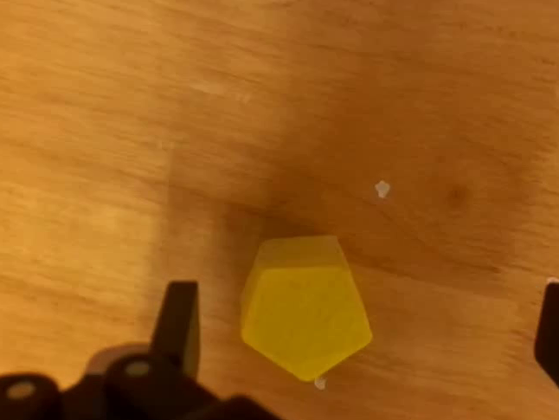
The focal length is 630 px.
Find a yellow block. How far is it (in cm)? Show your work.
Pixel: (307, 313)
Endpoints: (240, 329), (356, 286)
Size in the image = sqrt((356 - 240)**2 + (329 - 286)**2) = 124 px
True size ~ 3.6 cm
Distance from the camera = focal length * true size / size in the image = 630 * 3.6 / 124 = 18.3 cm
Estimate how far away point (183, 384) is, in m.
0.11
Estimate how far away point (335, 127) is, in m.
0.21
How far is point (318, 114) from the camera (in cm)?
20.9
